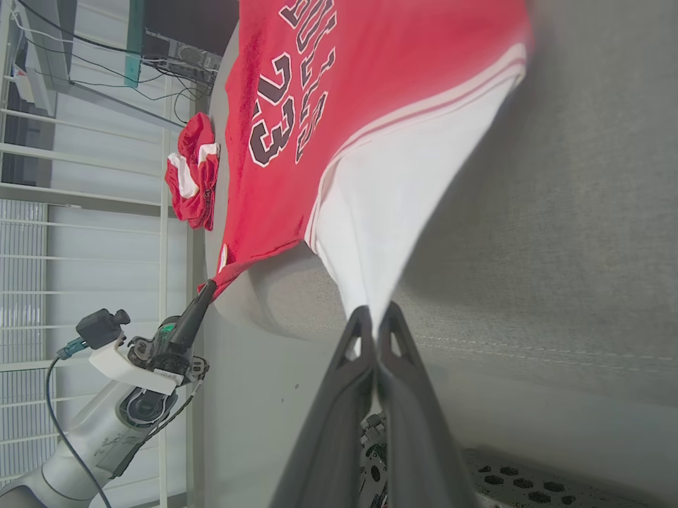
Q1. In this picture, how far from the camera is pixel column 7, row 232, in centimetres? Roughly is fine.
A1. 154 centimetres

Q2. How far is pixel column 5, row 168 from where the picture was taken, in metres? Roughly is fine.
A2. 1.53 metres

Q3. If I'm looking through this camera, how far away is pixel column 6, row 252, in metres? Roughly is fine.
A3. 1.54 metres

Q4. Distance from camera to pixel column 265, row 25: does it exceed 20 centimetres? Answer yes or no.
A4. yes

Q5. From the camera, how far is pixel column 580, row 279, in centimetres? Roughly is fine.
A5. 11 centimetres

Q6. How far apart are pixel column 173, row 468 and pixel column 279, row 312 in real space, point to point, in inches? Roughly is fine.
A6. 74 inches

